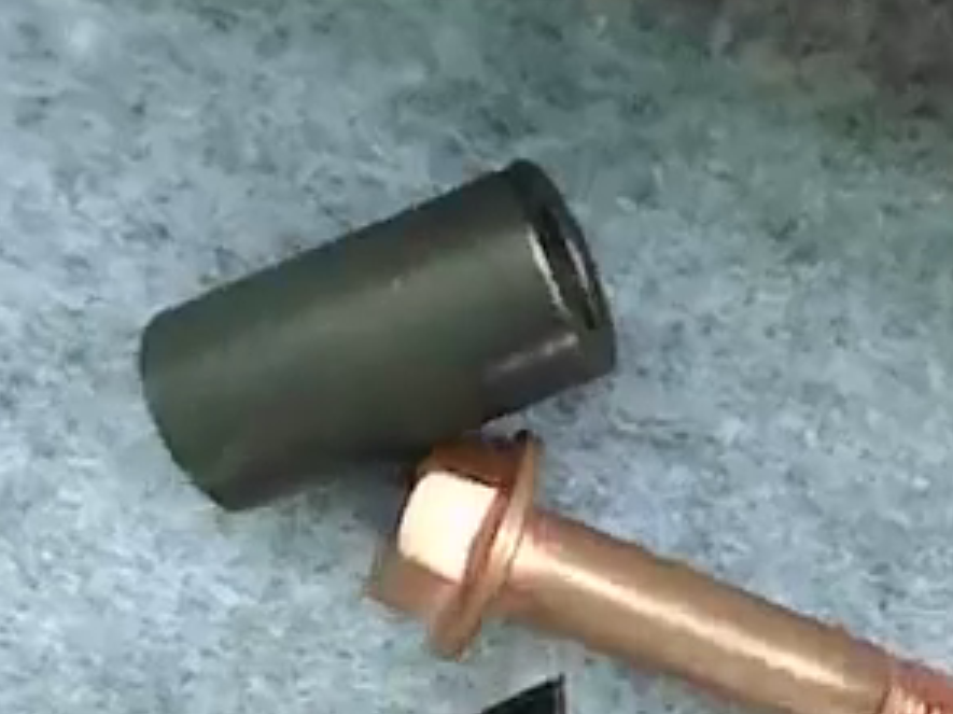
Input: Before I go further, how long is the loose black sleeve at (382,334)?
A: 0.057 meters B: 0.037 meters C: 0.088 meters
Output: B
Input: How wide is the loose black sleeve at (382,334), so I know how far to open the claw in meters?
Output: 0.019 meters.
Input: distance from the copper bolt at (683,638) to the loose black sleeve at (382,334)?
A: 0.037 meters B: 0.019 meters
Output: A
